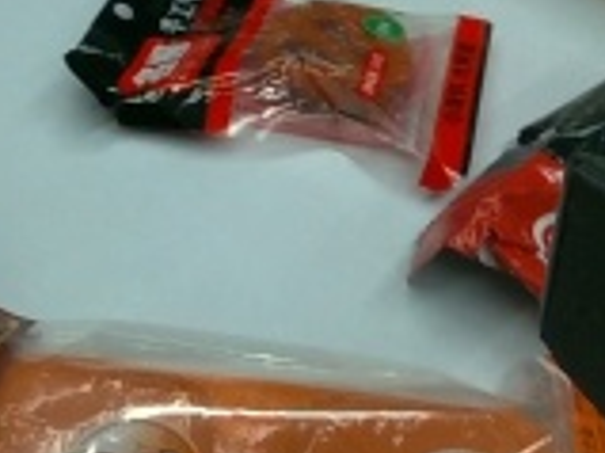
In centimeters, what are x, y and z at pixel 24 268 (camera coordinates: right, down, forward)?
(-8.9, 1.3, 25.6)

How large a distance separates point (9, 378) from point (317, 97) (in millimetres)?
153

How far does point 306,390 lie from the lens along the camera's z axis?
0.22m

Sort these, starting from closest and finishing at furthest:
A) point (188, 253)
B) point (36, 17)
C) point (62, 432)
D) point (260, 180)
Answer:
1. point (62, 432)
2. point (188, 253)
3. point (260, 180)
4. point (36, 17)

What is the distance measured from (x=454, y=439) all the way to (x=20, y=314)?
130 mm

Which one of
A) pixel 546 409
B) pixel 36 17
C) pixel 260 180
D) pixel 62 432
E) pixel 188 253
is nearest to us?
pixel 62 432

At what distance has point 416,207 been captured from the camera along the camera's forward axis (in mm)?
294

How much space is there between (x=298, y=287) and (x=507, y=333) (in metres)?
0.07

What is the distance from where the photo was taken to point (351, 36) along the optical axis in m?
0.32

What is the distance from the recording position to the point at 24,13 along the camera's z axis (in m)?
0.35

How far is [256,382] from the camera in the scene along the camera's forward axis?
225mm

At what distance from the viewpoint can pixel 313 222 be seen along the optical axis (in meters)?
0.28

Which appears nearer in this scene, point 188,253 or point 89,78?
point 188,253

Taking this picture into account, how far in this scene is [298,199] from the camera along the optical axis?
291mm

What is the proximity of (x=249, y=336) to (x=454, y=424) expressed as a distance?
67 millimetres

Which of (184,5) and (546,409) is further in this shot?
(184,5)

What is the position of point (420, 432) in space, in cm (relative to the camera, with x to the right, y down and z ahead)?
(2.9, 5.2, 21.0)

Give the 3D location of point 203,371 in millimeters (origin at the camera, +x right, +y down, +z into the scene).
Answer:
(-28, 41, 229)

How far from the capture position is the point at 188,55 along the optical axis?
0.32 meters

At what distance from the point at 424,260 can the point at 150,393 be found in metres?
0.10

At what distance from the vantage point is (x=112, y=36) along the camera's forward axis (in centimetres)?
32.3

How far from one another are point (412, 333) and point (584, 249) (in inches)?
6.29

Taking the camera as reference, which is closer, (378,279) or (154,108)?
(378,279)
